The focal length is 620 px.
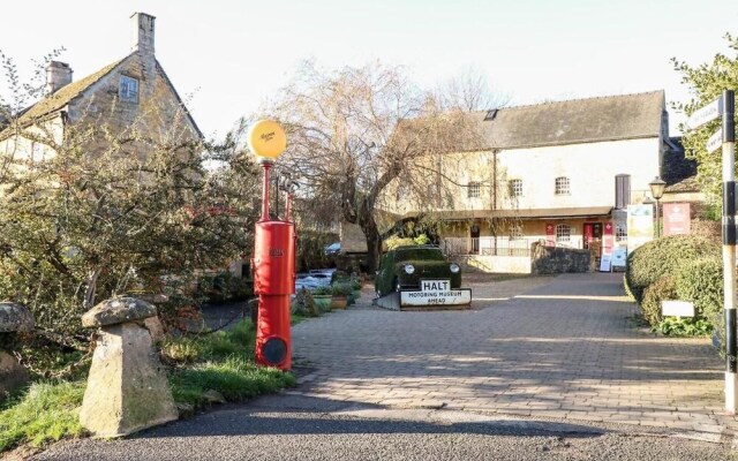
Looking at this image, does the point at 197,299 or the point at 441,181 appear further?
the point at 441,181

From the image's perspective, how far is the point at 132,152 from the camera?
8.15 m

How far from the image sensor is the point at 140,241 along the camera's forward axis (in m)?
7.17

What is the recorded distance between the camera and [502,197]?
29828 mm

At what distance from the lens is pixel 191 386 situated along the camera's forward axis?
19.1ft

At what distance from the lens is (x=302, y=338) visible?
32.7 feet

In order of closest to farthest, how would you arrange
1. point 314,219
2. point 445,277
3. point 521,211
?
point 445,277
point 314,219
point 521,211

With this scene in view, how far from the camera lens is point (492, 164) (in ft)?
89.8

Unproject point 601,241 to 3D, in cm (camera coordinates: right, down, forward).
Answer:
(1312, 62, 3503)

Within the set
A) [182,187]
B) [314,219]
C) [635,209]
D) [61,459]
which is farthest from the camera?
[314,219]

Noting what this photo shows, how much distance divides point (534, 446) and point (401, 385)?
2.18 meters

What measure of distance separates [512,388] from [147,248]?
4394 millimetres

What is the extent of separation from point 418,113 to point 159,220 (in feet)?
55.8

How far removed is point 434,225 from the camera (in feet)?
81.9

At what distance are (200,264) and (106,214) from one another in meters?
1.36

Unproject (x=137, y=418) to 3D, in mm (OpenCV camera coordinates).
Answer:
(-1825, 1488, 4898)

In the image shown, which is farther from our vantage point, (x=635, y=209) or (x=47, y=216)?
(x=635, y=209)

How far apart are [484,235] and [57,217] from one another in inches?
1259

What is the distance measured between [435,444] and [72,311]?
4.26 m

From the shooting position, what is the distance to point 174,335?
8.18 metres

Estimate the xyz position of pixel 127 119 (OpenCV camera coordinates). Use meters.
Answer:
(-9.14, -4.21, 23.48)

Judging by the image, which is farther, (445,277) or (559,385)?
(445,277)

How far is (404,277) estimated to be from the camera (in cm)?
1488
